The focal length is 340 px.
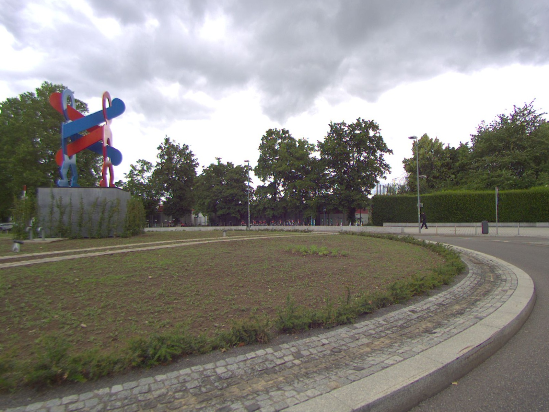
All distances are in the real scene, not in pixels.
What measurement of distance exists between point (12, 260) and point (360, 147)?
138ft

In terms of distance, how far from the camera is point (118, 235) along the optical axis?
14697mm

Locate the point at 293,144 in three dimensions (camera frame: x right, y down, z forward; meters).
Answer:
(2.95, -9.23, 53.04)

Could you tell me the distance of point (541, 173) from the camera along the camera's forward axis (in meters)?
37.9

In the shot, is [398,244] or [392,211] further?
[392,211]

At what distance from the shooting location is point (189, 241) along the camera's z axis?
1258 centimetres

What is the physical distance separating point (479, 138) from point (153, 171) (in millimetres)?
53312

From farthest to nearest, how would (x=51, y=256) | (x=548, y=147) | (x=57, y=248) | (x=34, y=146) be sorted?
(x=34, y=146), (x=548, y=147), (x=57, y=248), (x=51, y=256)

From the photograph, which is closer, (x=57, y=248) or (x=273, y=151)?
(x=57, y=248)

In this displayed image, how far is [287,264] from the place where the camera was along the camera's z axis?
8.29 metres

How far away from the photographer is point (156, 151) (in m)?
64.1

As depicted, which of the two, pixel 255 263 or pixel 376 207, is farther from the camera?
pixel 376 207

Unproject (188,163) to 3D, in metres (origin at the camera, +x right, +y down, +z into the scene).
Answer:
(-16.30, -7.71, 64.44)

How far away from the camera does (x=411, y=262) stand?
9440 millimetres

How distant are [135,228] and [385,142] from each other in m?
40.2

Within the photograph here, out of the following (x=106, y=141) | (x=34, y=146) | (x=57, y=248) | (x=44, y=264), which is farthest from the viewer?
(x=34, y=146)

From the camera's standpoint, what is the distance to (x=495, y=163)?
1677 inches

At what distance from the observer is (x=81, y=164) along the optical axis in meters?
56.0

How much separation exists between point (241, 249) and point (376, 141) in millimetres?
39134

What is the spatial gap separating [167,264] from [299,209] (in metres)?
43.6

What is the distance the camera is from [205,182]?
5607cm

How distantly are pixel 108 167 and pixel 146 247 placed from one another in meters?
9.61

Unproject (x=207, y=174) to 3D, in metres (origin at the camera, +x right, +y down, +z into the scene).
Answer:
(-11.13, -5.05, 56.92)
